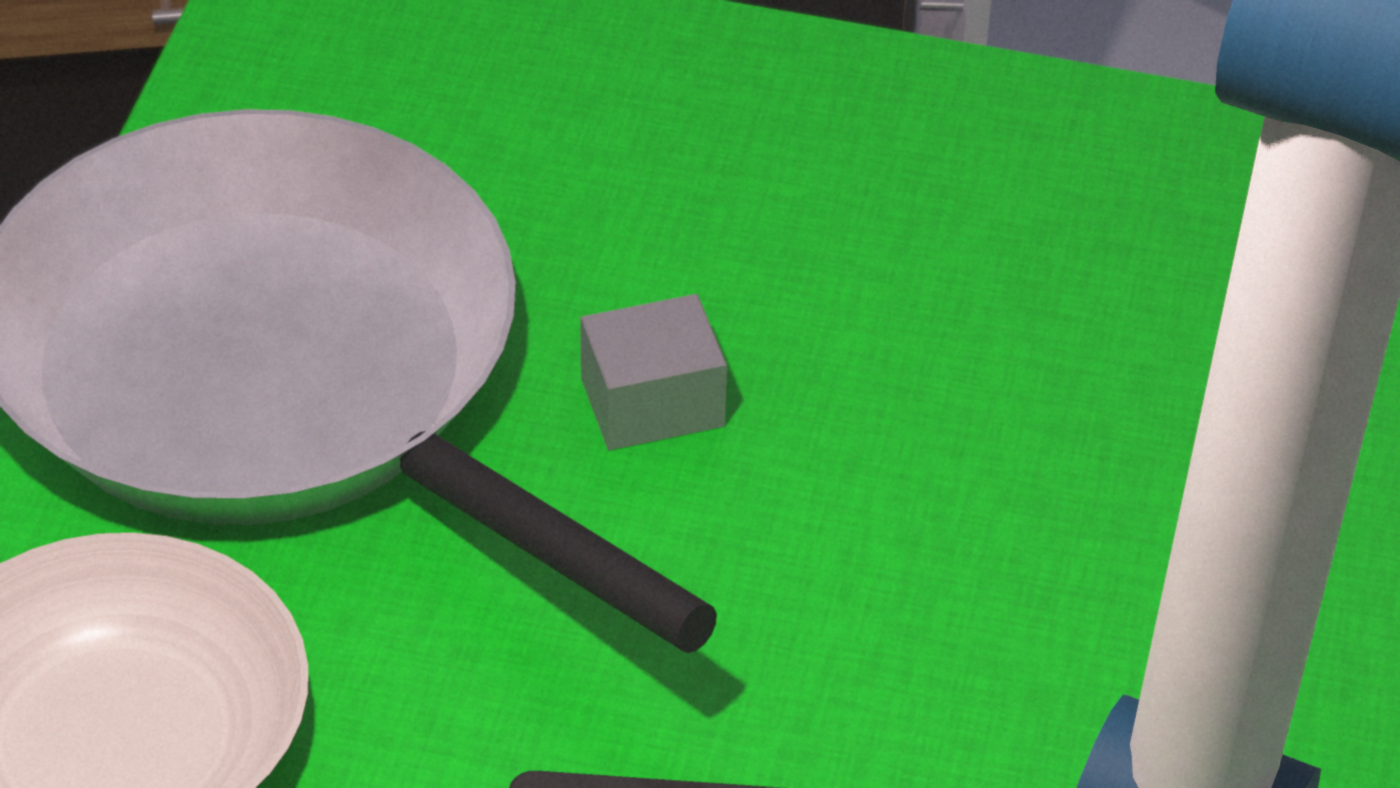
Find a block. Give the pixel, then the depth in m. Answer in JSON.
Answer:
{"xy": [653, 371], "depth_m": 1.563}

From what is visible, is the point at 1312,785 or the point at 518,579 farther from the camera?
the point at 518,579

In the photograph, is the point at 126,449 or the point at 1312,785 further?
the point at 126,449

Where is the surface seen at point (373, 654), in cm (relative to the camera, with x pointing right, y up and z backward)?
(-13.7, -10.9, -150.5)

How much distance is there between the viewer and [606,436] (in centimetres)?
158.2

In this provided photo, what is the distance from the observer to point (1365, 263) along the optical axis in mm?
1035

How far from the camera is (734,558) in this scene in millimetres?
1545

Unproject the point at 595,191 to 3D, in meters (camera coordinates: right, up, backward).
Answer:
(-0.049, 0.096, -1.698)

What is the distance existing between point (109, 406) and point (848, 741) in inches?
14.53

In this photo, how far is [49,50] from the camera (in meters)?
2.687

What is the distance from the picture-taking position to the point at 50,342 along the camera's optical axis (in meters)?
1.618

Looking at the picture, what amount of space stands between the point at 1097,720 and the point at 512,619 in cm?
24.9

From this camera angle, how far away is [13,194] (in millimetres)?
2782

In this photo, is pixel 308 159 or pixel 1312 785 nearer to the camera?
pixel 1312 785

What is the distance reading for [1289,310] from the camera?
1.049m

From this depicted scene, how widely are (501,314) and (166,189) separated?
0.617 ft

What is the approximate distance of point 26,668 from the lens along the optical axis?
148.7cm

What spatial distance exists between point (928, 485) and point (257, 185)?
13.77 inches
